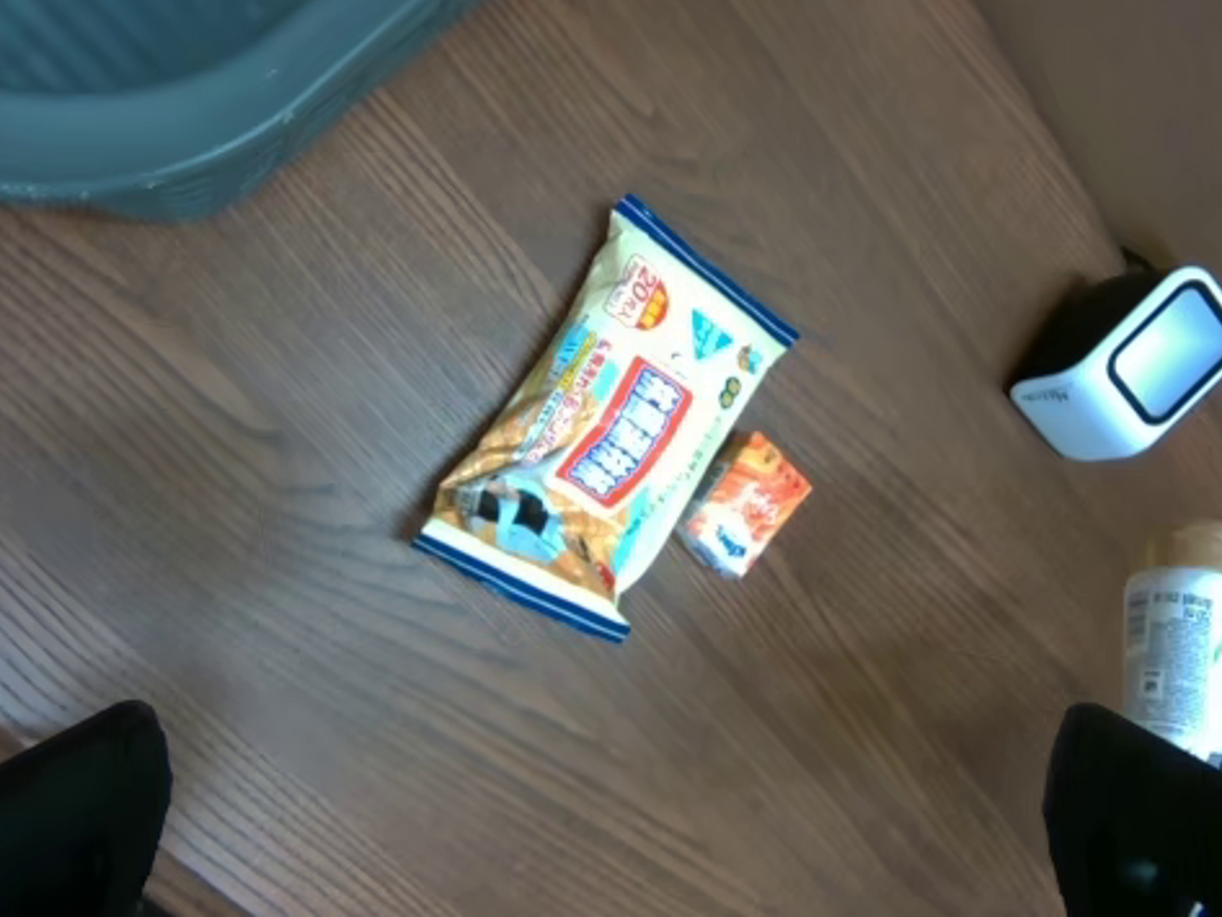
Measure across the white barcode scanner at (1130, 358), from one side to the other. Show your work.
Actual span: about 10.4 cm
Opposite edges: (1076, 300), (1181, 414)
Apparent span = sqrt((1181 - 1076)^2 + (414 - 300)^2) = 155 px
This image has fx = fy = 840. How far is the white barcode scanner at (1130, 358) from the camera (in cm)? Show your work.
Distance from the camera = focal length * actual span / apparent span = 840 * 10.4 / 155 = 56.4 cm
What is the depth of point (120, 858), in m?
0.09
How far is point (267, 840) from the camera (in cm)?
42.8
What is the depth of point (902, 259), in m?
0.56
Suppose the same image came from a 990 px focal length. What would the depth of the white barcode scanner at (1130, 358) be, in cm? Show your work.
Distance from the camera = focal length * actual span / apparent span = 990 * 10.4 / 155 = 66.4 cm
